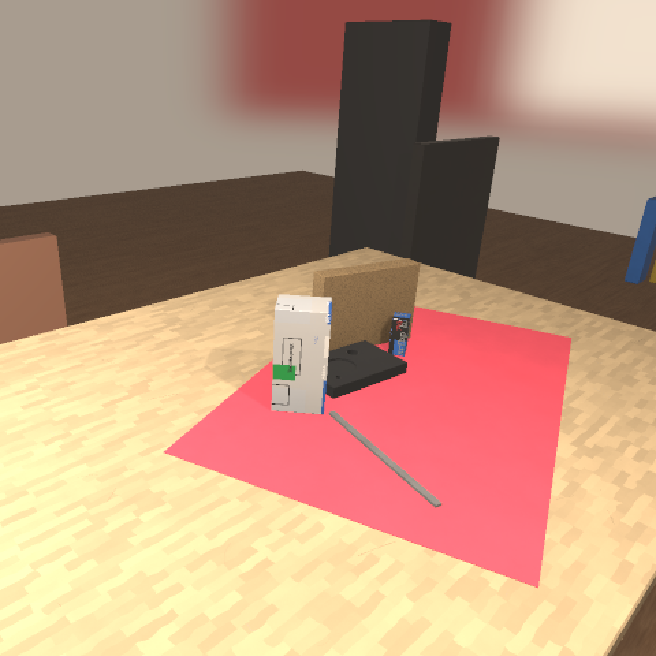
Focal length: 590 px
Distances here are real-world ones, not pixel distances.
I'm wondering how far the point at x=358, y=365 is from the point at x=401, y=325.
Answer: Around 0.109 m.
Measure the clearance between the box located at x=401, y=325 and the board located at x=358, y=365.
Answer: Around 0.022 m.
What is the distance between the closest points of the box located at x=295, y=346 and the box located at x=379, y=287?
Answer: Around 0.114 m.
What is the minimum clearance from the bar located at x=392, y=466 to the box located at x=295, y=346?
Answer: Around 0.006 m.
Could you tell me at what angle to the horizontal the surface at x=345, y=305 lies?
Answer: Around 90 degrees.
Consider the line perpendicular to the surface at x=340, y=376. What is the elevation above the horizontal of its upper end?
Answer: Around 86 degrees.
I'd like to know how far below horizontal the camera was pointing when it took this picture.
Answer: Around 24 degrees.
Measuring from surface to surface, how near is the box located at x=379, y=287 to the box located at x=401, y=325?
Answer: Around 0.012 m.
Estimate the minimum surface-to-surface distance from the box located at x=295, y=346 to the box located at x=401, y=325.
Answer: Around 0.176 m.
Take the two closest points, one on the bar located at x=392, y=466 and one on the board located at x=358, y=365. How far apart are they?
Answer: Around 0.035 m.
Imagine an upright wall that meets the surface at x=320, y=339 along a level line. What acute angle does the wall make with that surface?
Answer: Around 0 degrees.
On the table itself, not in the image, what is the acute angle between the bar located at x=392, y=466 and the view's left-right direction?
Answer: Around 57 degrees.
